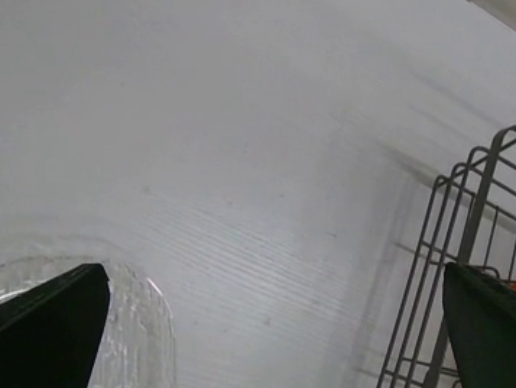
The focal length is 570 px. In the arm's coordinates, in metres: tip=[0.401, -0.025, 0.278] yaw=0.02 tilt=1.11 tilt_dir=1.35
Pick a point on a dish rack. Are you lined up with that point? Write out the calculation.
Dish rack: at (506, 216)
Where the gripper would land if lowered vertically: (119, 297)
Error right in the image ≈ 0.352 m
Error up in the image ≈ 0.078 m
Image right, in the arm's axes = (cos(yaw), sin(yaw)) = (cos(0.02), sin(0.02)) = (1.000, 0.020)
Image up, in the arm's axes = (-sin(yaw), cos(yaw)) = (-0.020, 1.000)
Move = error right × image right + error up × image up = 0.352 × (1.000, 0.020) + 0.078 × (-0.020, 1.000) = (0.350, 0.085) m
Goal = tip + move = (0.401, -0.025) + (0.350, 0.085) = (0.751, 0.060) m
Length of the move = √(0.350² + 0.085²) = 0.360 m
Lined up (within 0.02 m)? 0.360 ≥ 0.02, so no
